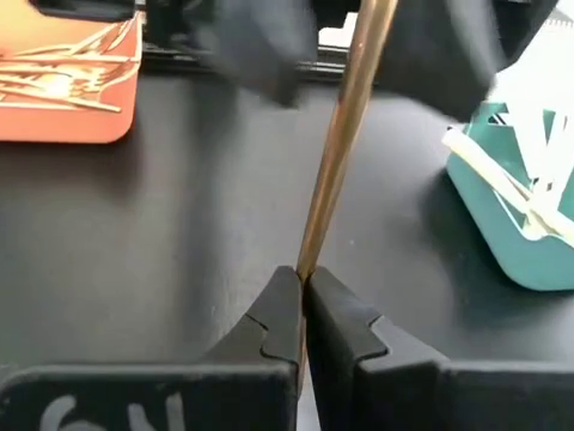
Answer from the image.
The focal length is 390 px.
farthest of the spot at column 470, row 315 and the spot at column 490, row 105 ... the spot at column 490, row 105
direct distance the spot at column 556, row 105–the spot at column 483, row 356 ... 31.2 centimetres
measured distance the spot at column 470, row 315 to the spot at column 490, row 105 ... 24.7 centimetres
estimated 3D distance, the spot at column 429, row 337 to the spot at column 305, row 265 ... 26.5 centimetres
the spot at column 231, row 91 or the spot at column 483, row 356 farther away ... the spot at column 231, row 91
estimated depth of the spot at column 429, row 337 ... 32.5 centimetres
